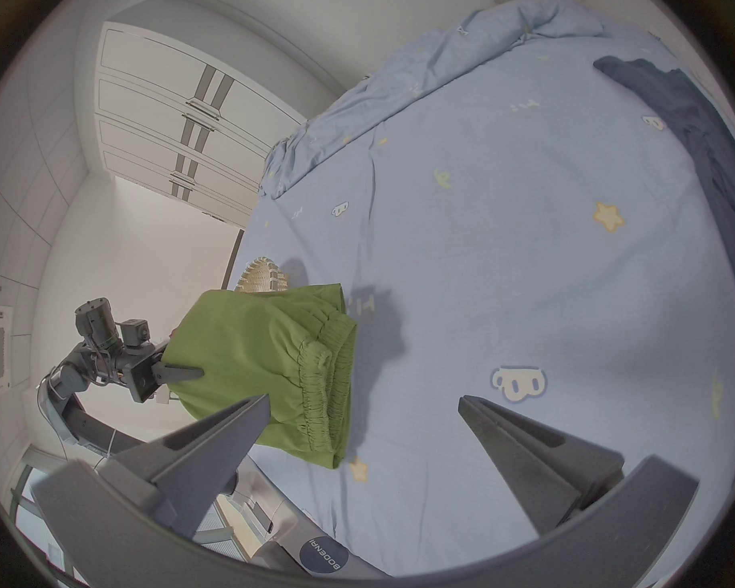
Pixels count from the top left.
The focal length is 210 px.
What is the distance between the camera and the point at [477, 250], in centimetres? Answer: 22.6 cm
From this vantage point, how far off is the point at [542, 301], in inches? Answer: 6.6 in
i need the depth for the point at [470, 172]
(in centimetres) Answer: 25.7 cm
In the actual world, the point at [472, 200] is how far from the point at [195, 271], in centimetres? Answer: 349.8 cm
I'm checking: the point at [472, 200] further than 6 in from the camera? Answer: yep
